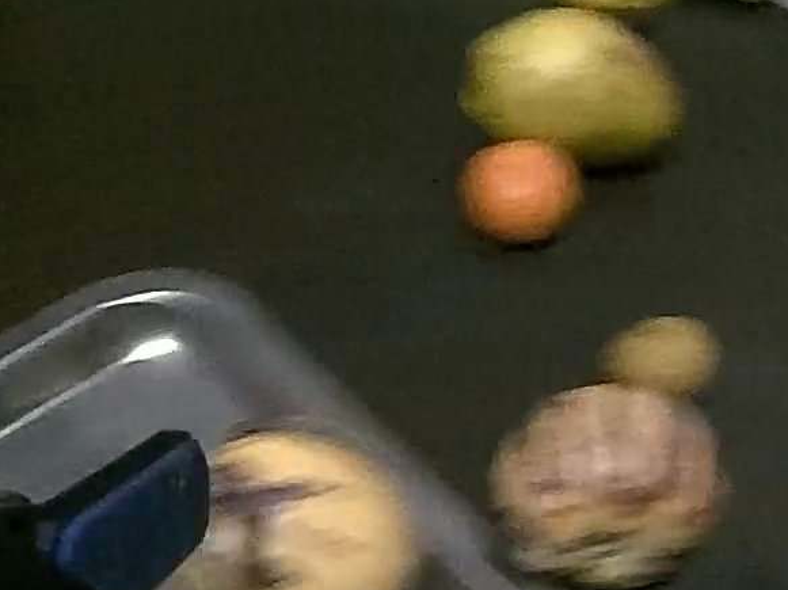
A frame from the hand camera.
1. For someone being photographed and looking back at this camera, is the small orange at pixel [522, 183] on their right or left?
left
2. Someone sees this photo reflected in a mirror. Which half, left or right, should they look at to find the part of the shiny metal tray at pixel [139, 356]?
right
